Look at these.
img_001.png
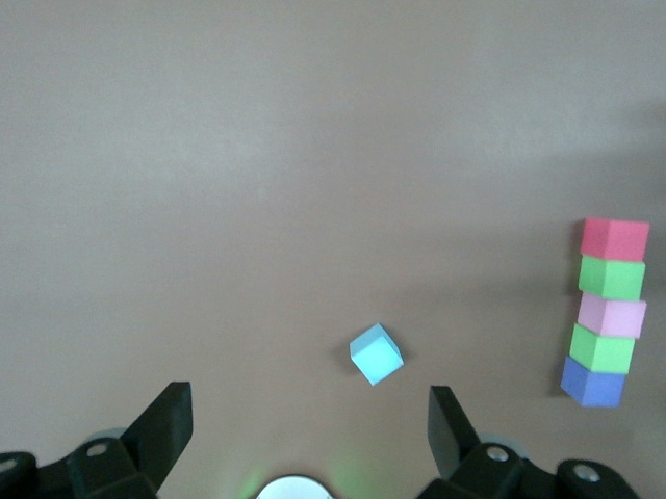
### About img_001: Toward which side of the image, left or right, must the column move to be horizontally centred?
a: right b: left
b

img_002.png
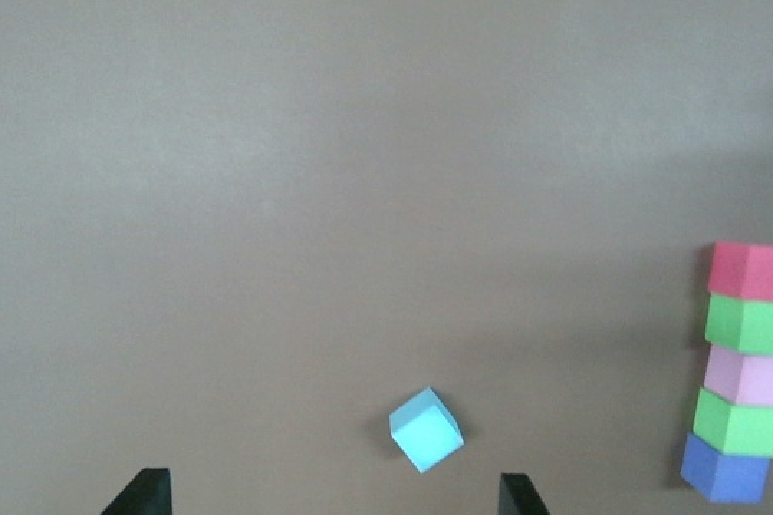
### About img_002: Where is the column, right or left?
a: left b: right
b

